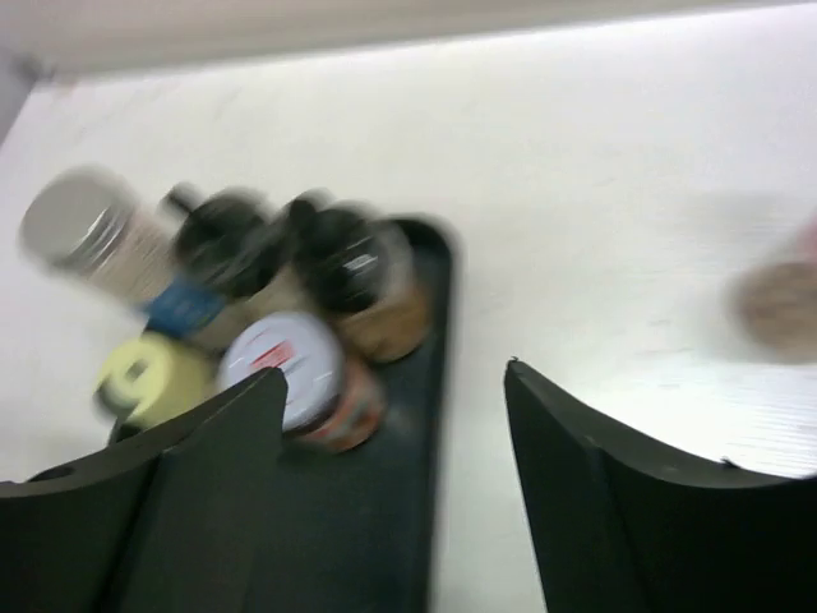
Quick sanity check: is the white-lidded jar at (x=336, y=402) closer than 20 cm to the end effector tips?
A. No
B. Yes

B. Yes

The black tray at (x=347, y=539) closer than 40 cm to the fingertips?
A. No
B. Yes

B. Yes

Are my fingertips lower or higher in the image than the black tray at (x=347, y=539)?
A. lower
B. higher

B. higher

